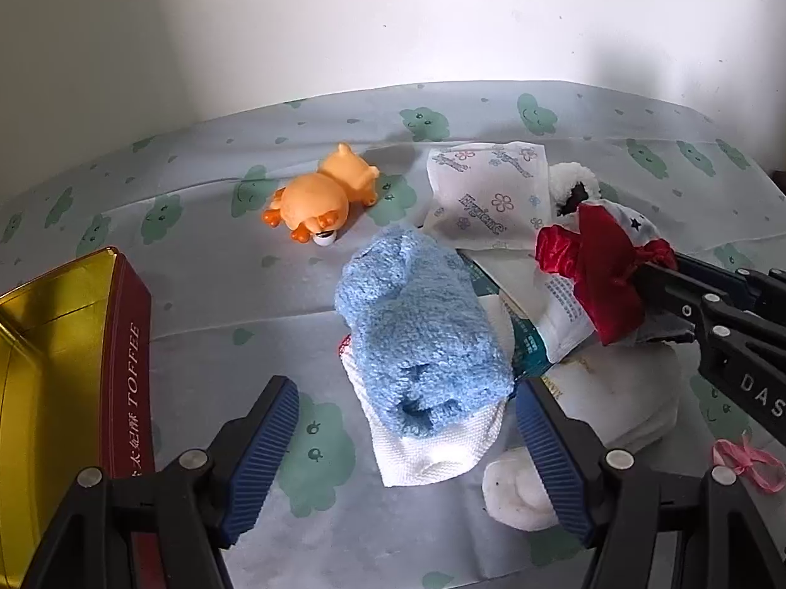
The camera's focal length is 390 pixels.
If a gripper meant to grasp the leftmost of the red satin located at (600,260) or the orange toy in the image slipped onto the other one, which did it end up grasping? The red satin.
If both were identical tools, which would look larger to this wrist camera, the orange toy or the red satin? The red satin.
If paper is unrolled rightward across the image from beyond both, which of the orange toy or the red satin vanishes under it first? The orange toy.
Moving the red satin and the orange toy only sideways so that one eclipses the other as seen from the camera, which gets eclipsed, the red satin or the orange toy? The orange toy.
